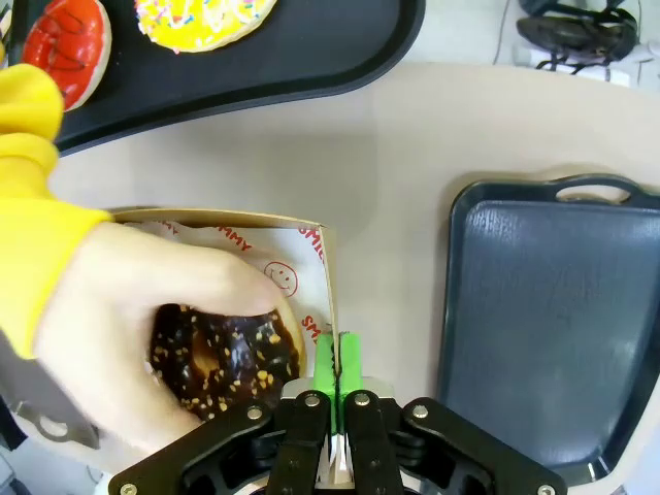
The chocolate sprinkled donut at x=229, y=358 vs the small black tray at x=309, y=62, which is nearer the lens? chocolate sprinkled donut
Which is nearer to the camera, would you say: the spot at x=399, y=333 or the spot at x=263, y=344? spot at x=263, y=344
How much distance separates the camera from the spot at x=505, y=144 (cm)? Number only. 29.3
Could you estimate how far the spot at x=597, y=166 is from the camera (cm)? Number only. 28.2
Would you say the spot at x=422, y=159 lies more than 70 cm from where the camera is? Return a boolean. False
